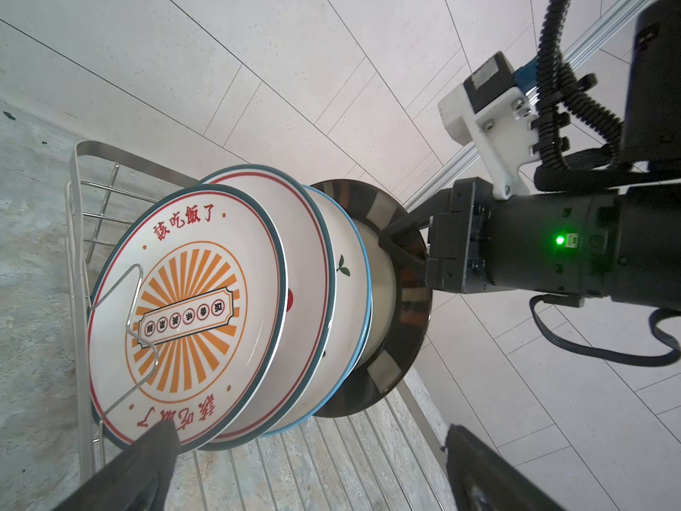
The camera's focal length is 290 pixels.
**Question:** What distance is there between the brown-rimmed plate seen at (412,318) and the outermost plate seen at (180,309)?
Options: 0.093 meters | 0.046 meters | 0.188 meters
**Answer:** 0.188 meters

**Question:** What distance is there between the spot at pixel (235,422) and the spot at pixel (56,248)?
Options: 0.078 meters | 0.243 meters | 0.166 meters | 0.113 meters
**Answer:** 0.243 meters

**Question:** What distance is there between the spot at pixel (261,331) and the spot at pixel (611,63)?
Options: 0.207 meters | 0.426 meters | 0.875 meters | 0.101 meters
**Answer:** 0.875 meters

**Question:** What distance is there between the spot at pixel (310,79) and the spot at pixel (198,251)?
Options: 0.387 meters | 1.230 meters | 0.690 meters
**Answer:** 0.387 meters

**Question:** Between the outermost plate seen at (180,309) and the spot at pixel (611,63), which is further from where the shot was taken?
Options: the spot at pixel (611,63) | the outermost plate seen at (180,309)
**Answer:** the spot at pixel (611,63)

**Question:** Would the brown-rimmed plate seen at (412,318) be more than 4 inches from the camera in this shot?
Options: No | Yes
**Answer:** Yes

